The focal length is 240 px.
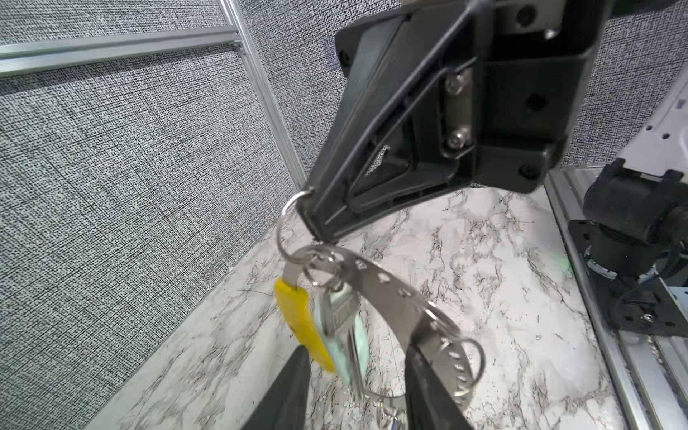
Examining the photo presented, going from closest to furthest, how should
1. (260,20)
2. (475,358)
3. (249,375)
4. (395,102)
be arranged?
(395,102)
(475,358)
(249,375)
(260,20)

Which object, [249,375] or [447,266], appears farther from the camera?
[447,266]

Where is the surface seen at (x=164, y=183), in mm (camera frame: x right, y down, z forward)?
(-425, -79, 537)

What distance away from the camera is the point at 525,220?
48.3cm

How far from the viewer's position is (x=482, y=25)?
0.078m

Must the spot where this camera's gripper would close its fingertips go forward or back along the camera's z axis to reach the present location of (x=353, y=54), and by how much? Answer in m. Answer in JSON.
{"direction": "forward", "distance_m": 0.025}

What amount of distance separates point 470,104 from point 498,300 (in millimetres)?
365

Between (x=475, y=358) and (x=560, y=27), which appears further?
(x=475, y=358)

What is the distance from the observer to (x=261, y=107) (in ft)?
2.508

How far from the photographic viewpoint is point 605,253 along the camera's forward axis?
1.097 ft

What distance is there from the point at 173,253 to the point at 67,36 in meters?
0.393

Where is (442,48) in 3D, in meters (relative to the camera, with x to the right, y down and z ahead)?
(0.027, -0.050, 0.075)

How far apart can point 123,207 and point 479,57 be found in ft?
2.089

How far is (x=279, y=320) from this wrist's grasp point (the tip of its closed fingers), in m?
0.406

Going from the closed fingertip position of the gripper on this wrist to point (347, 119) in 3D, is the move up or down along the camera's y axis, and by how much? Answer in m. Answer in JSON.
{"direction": "up", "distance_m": 0.084}

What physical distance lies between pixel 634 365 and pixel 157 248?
79.3cm

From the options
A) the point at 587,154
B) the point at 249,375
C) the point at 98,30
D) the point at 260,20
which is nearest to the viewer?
the point at 249,375

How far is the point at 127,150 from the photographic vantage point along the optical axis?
478mm

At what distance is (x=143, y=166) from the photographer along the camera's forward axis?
502mm

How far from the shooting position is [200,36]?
0.566 m

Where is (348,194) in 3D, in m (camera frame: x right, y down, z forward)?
(-0.002, -0.008, 0.080)

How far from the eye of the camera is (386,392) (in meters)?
0.312

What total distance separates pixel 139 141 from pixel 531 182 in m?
0.665

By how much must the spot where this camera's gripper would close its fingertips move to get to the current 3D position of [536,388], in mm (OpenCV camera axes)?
(210, 130, 182)

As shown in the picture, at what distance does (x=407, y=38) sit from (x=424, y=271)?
1.351 ft

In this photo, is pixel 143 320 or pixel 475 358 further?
pixel 143 320

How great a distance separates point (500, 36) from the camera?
0.088 meters
